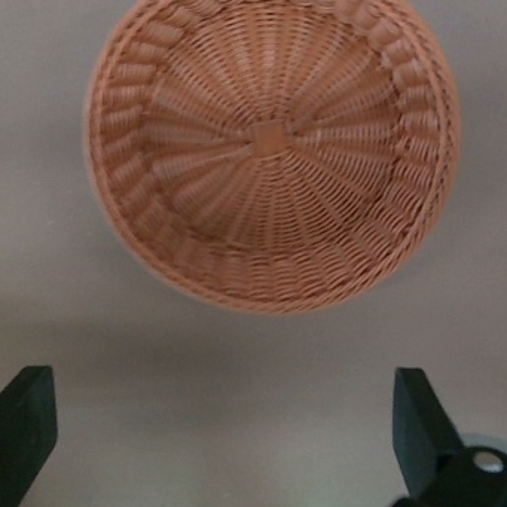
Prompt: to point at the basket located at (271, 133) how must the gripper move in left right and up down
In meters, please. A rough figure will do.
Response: 0.01 m to the right; 0.05 m up

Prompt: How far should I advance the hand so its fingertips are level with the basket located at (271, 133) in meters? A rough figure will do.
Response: 0.34 m

